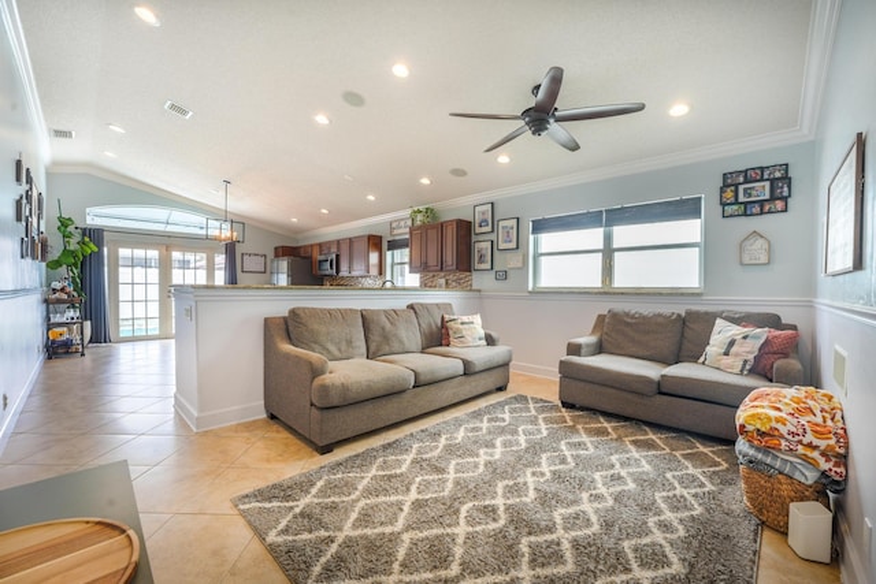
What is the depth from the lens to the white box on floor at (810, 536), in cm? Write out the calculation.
Edge pixels: (810, 500), (810, 561)
Physical size across the view ~ 24.8 cm
Size in the image = 561 - 500 = 61 px
Focal length ~ 370 px
Depth = focal length * physical size / size in the image = 370 * 24.8 / 61 = 150.4 cm
